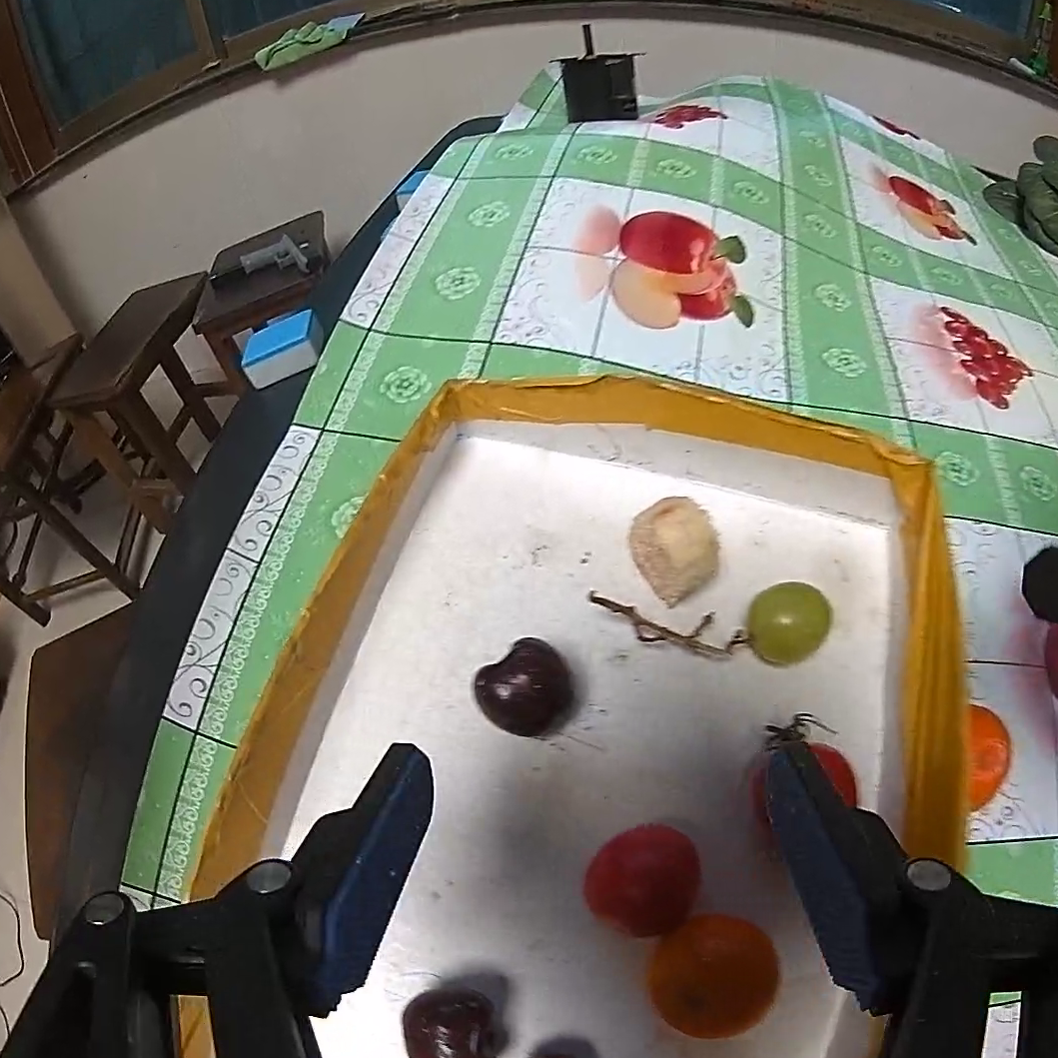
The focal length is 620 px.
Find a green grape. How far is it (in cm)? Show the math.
Position in the image: (791, 615)
Edge pixels: (789, 581), (789, 664)
Size in the image = 664 - 581 = 83 px
Real size ≈ 2.6 cm
Depth = focal length · real size / size in the image = 620 · 2.6 / 83 = 19.4 cm
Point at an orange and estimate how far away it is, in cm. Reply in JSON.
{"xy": [714, 971], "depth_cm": 13.0}
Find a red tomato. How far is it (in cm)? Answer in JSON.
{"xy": [641, 881], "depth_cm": 14.6}
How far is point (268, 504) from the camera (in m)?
0.22
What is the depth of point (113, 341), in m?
0.88
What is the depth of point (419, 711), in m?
0.19
